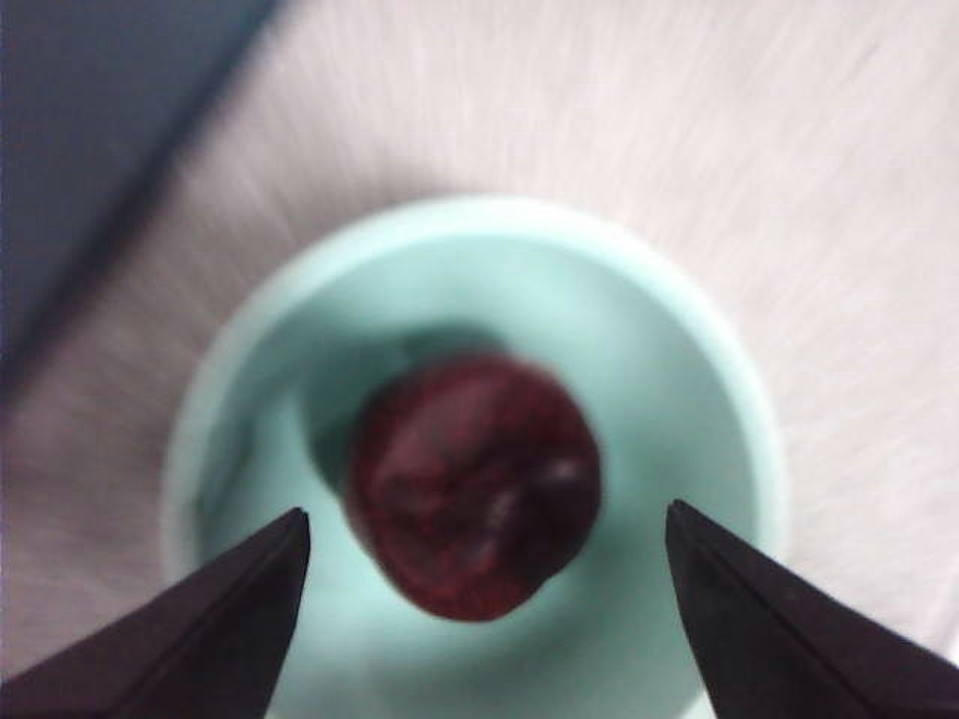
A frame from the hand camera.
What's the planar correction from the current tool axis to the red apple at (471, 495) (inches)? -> Left: 0.2 in and up: 0.0 in
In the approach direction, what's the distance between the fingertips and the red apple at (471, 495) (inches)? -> About 0.4 in
